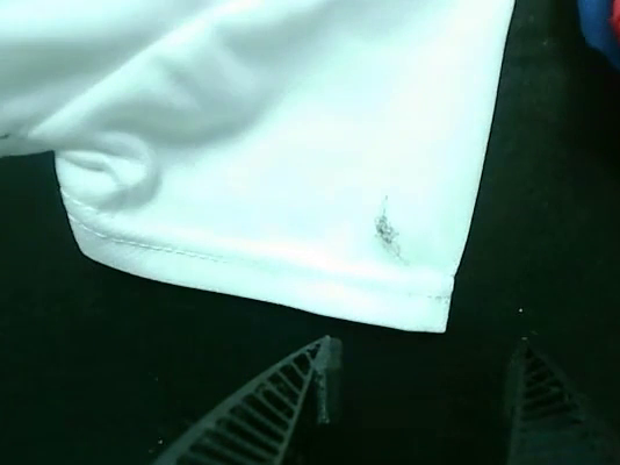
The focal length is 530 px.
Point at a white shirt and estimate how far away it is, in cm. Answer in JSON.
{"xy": [281, 141], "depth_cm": 15.5}
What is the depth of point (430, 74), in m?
0.150
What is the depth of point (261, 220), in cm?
15.9
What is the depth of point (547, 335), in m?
0.162
